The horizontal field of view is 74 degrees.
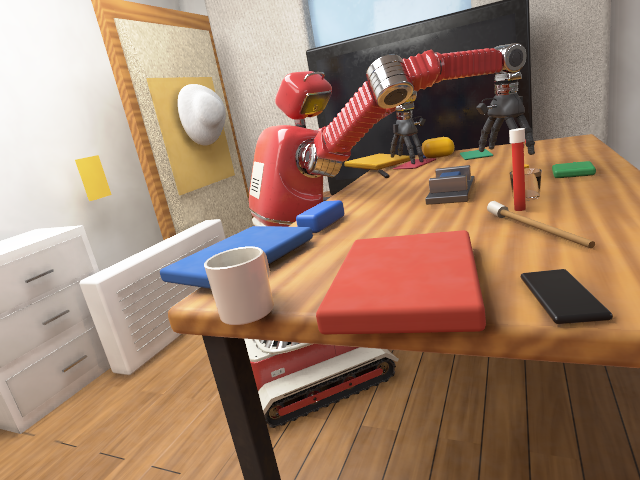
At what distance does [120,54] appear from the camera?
224.8cm

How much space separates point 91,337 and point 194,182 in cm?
110.2

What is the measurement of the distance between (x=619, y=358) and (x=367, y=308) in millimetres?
271

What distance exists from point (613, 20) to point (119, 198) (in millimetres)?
3146

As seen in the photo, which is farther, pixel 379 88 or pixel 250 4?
pixel 250 4

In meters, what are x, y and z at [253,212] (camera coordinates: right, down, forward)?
(-0.245, -0.101, 1.563)

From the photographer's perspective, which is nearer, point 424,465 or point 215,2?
point 424,465

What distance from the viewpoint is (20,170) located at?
2.246m

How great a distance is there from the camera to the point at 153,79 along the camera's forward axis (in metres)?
2.423

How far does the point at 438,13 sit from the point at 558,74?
32.39 inches

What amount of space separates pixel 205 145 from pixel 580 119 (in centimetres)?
230.5

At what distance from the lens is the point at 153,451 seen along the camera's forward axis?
59.77 inches

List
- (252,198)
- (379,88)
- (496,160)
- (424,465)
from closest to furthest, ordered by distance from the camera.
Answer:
(379,88) → (424,465) → (496,160) → (252,198)

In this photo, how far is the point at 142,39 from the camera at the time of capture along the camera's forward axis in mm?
2371

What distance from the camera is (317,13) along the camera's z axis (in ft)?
9.739

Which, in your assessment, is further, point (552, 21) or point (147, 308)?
point (552, 21)

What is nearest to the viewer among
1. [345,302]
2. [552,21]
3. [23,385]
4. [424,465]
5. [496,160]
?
[345,302]

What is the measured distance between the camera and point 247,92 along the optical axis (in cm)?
324.7

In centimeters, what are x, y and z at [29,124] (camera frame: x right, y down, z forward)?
(-157.4, -62.6, 229.6)

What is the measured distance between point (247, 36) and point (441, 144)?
2.067m

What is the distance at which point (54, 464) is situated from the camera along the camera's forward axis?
154.5 centimetres

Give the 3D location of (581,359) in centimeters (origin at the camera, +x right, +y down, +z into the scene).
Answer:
(28.7, 13.1, 46.5)

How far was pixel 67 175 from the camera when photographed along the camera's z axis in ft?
8.138
